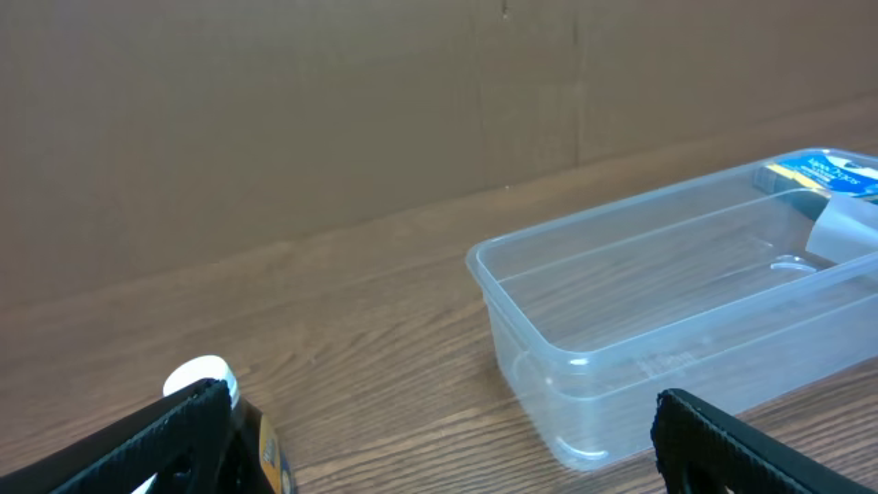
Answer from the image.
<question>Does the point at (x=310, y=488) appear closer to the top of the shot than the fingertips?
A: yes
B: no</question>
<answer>B</answer>
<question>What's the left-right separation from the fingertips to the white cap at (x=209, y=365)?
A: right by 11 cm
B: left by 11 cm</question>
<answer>B</answer>
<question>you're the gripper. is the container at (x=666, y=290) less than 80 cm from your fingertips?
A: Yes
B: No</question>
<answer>A</answer>
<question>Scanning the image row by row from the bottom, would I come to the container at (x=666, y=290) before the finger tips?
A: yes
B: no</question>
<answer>B</answer>
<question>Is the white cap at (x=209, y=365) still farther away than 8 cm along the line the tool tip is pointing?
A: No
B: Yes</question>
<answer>B</answer>
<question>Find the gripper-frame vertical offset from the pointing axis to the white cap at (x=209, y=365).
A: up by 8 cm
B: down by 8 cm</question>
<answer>B</answer>
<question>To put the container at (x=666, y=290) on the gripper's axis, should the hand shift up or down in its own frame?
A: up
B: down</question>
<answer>B</answer>
